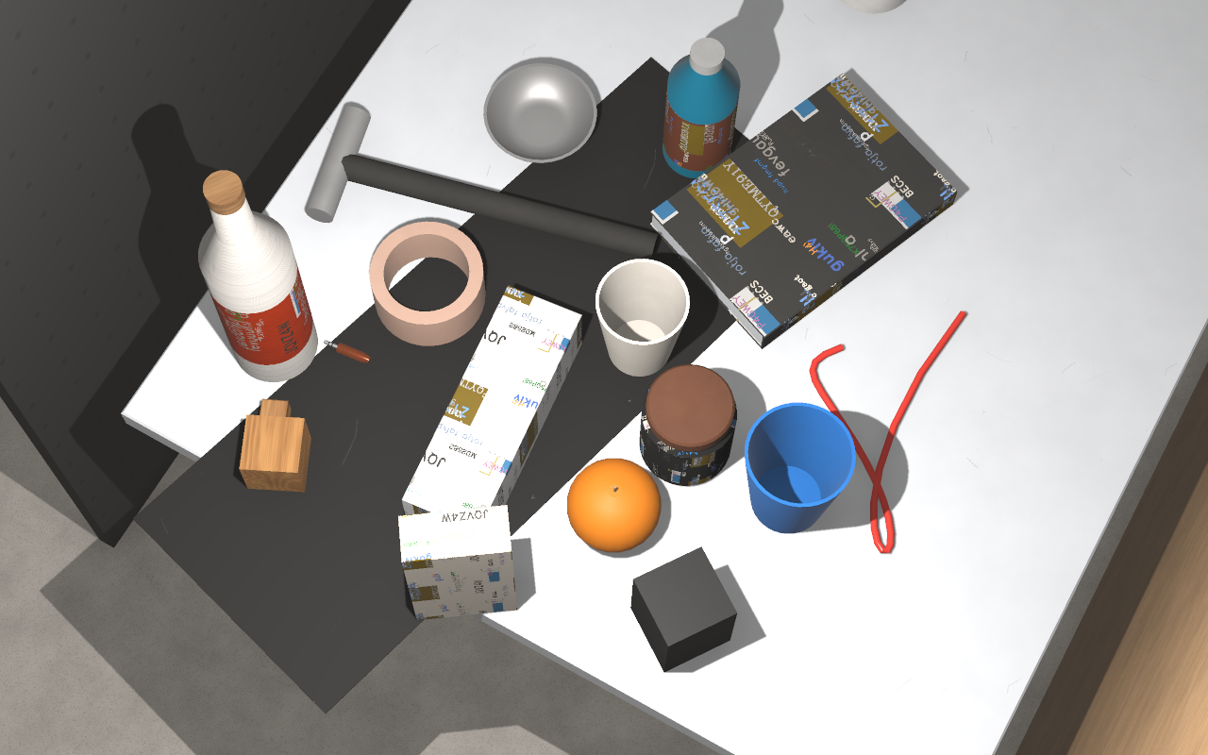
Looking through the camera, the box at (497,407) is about 177 centimetres away.
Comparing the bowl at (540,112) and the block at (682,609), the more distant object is the bowl.
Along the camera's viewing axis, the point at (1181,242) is 191 centimetres out.
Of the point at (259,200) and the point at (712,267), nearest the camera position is the point at (712,267).
